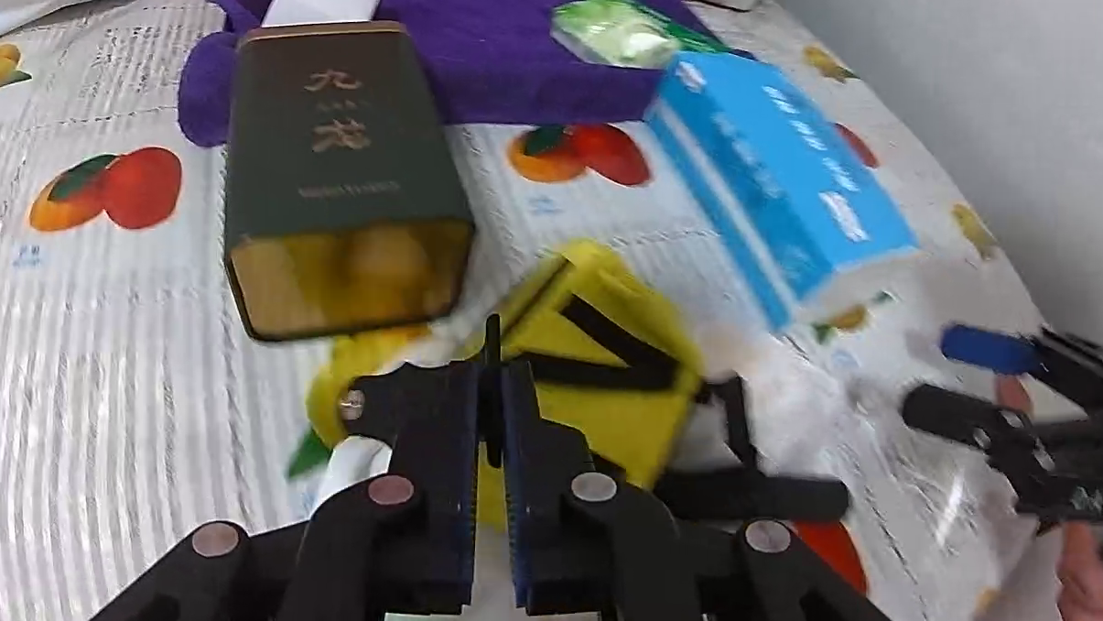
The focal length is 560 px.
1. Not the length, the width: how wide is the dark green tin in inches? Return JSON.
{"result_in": 3.0}
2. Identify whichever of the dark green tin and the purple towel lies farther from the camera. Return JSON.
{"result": "purple towel"}
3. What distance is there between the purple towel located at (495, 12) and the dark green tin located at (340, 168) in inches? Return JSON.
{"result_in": 10.3}
